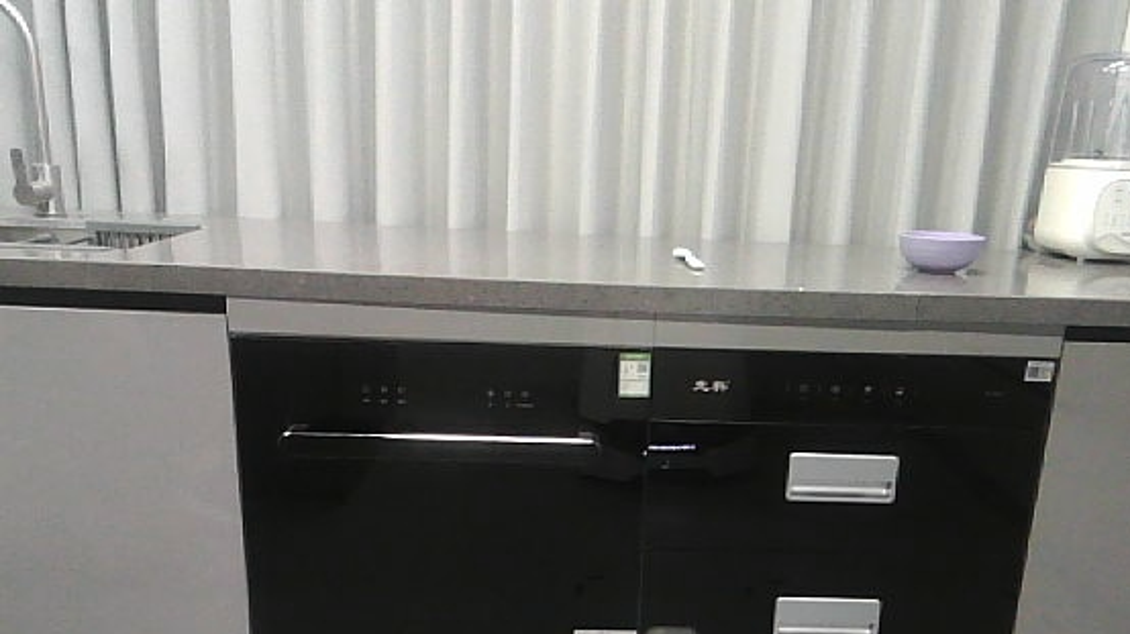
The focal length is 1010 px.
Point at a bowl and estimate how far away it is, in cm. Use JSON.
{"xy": [945, 249], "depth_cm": 158.4}
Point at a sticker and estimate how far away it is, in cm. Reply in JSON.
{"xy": [635, 376], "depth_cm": 144.7}
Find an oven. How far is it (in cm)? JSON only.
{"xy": [439, 533], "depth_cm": 150.5}
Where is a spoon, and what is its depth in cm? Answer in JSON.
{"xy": [690, 257], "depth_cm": 163.6}
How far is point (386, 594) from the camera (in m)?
1.533
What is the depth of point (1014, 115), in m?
2.000
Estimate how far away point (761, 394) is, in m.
1.465
